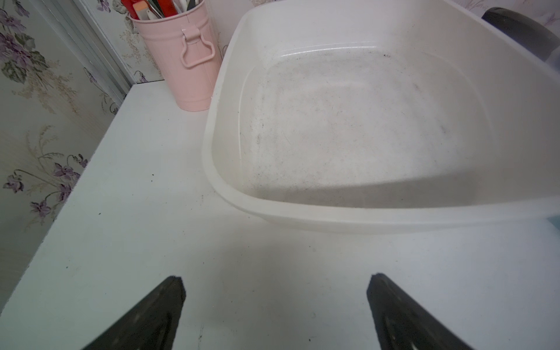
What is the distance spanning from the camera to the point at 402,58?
12.70 inches

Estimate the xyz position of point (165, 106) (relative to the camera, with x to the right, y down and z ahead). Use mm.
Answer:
(-187, -104, 328)

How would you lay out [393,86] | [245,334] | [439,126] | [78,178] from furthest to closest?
[78,178] → [393,86] → [439,126] → [245,334]

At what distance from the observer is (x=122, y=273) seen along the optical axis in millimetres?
183

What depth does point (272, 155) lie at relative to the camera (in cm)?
24.0

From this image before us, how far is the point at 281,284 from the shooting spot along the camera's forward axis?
16.4cm

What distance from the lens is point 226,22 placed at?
0.333 meters

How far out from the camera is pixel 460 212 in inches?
4.16

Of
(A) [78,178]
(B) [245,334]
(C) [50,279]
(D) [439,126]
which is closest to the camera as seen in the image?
(B) [245,334]

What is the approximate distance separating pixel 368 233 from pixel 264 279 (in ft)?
0.327

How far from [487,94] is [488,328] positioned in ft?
0.672

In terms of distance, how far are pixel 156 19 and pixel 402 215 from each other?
0.991 ft

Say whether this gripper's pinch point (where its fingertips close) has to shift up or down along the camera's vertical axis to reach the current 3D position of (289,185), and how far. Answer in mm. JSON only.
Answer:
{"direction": "up", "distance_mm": 37}

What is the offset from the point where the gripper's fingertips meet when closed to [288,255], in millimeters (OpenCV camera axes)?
(9, 19, 81)

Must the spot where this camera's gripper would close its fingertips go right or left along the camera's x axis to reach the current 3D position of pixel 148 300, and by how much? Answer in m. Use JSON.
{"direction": "left", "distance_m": 0.050}

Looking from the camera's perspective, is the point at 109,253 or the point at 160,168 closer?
the point at 109,253

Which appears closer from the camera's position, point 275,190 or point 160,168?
point 275,190

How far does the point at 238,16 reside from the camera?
327 millimetres

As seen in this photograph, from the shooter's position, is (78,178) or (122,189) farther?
(78,178)

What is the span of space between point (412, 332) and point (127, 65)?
52.0cm

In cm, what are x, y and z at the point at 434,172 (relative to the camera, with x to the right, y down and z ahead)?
(16.1, -0.1, 20.2)

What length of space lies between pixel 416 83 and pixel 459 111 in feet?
0.251

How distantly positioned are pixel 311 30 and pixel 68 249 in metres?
0.419

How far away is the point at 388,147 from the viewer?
22.7 cm

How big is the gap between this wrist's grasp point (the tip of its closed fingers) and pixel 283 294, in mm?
77

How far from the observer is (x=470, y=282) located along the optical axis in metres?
0.149

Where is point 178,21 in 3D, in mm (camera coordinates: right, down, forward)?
(-113, -162, 224)
